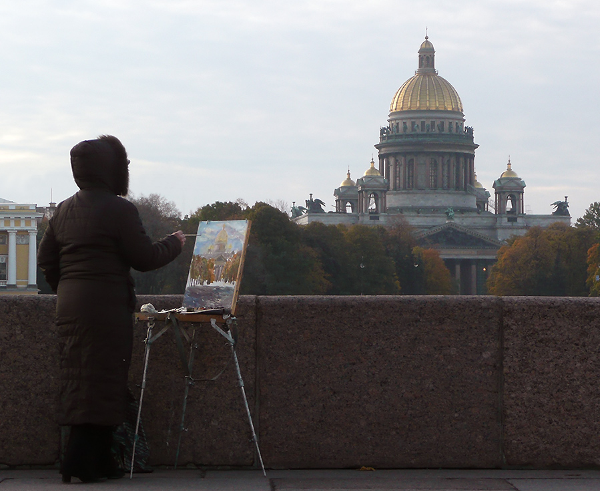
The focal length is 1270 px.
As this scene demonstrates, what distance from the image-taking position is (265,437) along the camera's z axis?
28.1 ft

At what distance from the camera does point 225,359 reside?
27.9 ft

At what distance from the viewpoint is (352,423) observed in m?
8.55

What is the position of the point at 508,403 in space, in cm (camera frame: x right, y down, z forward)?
(140, 106, 855)

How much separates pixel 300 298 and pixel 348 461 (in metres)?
1.13

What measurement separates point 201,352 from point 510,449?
2.17 m

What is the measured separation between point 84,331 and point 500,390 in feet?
9.29

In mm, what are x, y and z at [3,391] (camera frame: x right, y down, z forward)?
(-1975, 970, 8492)

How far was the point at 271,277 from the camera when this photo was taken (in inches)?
2872

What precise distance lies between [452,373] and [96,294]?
97.5 inches

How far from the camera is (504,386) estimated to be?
337 inches

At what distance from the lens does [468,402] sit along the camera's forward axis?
28.1 ft

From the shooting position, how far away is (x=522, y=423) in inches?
336

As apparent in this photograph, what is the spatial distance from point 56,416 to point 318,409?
1.75 metres

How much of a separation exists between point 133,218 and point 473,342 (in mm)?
2460

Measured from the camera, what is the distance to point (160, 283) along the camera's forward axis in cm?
6775

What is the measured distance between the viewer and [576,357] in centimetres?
854

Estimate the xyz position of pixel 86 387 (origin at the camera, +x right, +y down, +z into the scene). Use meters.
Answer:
(-1.29, 0.86, 7.69)
